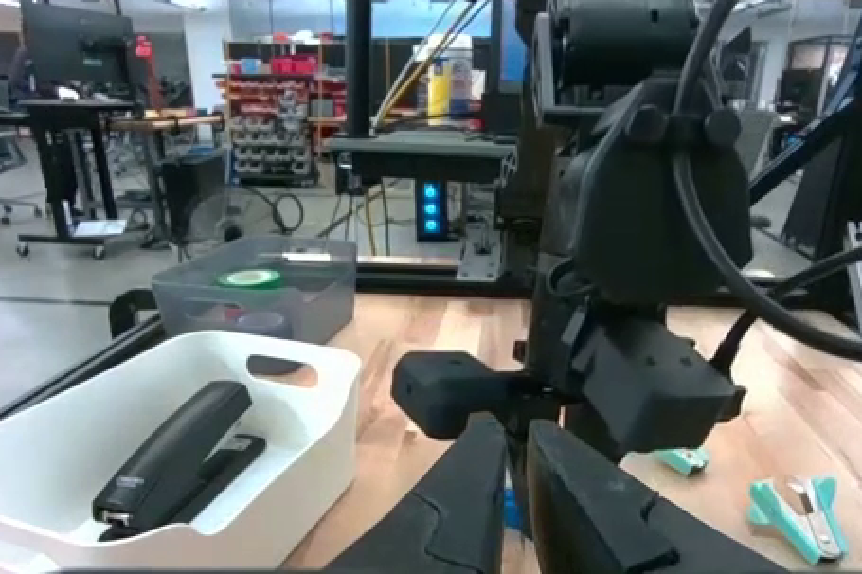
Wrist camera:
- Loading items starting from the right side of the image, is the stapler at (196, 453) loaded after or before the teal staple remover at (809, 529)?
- After
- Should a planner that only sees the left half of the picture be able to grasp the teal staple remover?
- No
